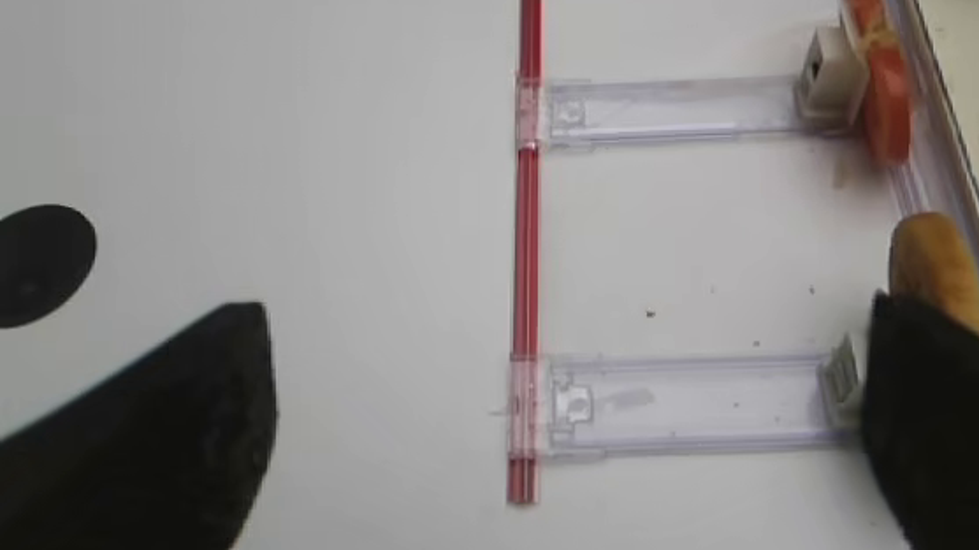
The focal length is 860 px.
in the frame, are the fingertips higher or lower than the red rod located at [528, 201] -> In the frame, the fingertips appear lower than the red rod located at [528, 201].
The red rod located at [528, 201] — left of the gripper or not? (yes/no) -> yes
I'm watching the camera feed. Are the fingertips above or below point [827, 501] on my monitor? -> The fingertips appear above point [827, 501] in the picture.
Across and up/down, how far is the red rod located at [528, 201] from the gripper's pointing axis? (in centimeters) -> Move 1.5 cm to the left and 8.6 cm down.
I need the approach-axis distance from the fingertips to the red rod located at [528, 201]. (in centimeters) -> I'd say 24.7 cm.
